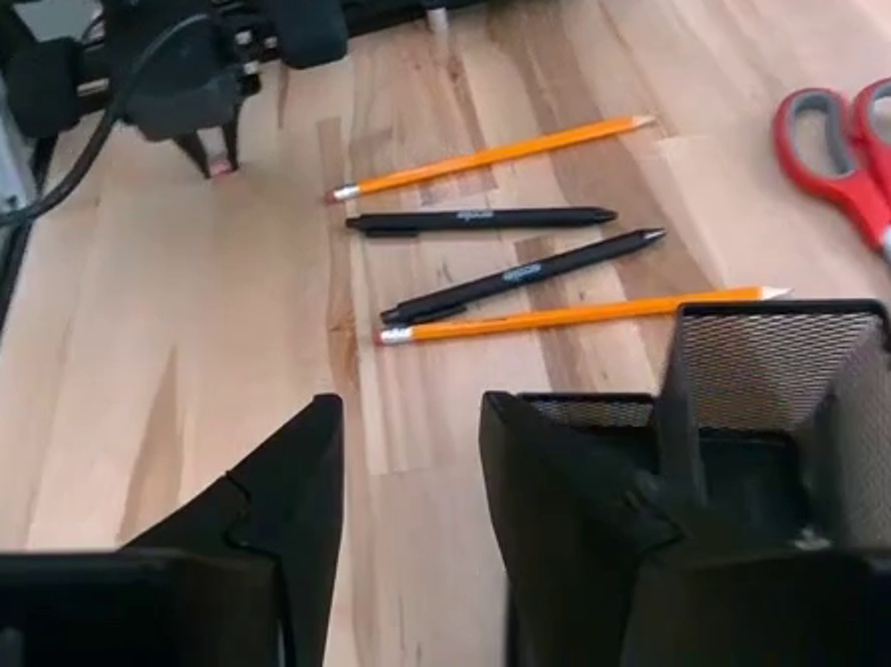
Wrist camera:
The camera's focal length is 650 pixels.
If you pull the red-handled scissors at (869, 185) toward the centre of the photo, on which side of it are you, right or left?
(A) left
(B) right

A

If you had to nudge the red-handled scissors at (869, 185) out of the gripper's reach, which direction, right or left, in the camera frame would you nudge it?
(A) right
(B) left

A

